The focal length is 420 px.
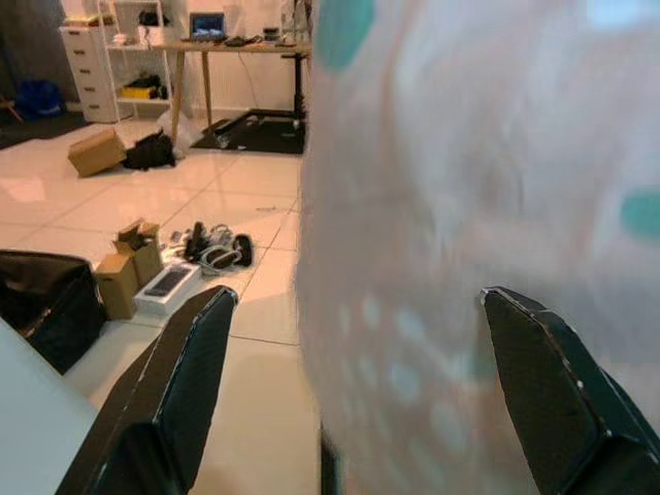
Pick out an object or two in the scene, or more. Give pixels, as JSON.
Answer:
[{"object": "pillow", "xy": [485, 206]}]

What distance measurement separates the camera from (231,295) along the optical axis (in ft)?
0.431

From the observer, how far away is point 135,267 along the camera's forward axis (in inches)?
43.54

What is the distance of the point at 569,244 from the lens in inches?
4.00

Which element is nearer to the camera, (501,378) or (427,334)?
(501,378)

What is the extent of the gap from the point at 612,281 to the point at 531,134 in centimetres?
4.2

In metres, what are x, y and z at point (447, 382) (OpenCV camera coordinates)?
(0.036, 0.044, 0.135)

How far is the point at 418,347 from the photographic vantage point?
144 millimetres

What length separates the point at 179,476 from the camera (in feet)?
0.236

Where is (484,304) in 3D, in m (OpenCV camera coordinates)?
(0.039, 0.016, 0.109)

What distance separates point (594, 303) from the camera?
0.331 ft

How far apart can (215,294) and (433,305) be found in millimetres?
69

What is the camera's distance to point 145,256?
44.45 inches

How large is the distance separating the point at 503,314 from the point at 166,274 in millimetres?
1179

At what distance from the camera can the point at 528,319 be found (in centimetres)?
8.9

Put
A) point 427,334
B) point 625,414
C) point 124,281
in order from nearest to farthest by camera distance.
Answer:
1. point 625,414
2. point 427,334
3. point 124,281

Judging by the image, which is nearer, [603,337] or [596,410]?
[596,410]
